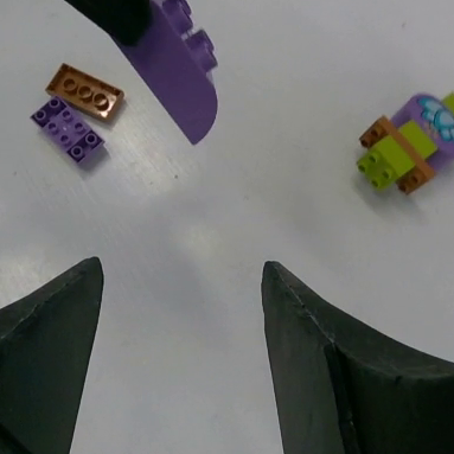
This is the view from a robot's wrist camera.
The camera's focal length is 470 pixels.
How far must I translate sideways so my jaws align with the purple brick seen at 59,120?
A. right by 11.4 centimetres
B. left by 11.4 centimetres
B
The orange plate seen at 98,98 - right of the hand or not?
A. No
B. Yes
A
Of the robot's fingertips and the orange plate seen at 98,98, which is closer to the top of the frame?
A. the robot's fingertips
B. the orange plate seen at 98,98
B
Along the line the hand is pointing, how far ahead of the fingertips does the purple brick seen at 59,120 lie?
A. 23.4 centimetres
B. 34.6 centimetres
A
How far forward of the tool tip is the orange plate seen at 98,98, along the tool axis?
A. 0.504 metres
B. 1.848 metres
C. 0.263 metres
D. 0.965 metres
C
